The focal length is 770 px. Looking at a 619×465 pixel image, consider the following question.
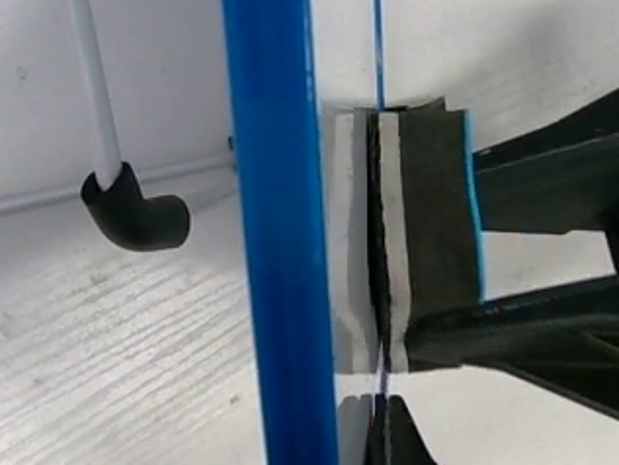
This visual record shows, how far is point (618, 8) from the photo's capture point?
1.030ft

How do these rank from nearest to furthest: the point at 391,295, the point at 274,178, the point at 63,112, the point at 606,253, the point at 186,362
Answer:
1. the point at 274,178
2. the point at 391,295
3. the point at 63,112
4. the point at 186,362
5. the point at 606,253

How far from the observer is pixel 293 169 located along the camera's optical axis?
6.2 cm

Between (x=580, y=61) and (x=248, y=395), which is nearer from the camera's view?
(x=248, y=395)

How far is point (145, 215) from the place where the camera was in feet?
0.75

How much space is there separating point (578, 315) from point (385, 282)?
0.146 ft

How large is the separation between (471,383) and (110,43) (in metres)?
0.19

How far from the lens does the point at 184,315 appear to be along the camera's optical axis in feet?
0.86

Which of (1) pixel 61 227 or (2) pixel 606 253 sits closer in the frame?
(1) pixel 61 227

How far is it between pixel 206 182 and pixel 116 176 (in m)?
0.03

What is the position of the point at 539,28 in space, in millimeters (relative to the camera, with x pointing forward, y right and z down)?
(301, 90, -79)

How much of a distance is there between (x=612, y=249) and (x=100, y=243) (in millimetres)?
157

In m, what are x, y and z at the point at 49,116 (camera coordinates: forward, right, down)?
(0.239, -0.075, -0.033)

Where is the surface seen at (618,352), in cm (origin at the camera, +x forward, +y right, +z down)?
(18.0, 7.6, 2.9)

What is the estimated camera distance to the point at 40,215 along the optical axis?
24.1cm

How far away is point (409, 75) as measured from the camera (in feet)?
0.93

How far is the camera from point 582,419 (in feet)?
1.12

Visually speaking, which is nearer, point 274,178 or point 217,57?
point 274,178

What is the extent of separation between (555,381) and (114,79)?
0.16 meters

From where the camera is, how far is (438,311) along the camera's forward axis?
0.568ft

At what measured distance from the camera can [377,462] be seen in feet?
0.34

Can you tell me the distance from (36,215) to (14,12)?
57 mm

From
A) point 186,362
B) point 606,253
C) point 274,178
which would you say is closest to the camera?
point 274,178
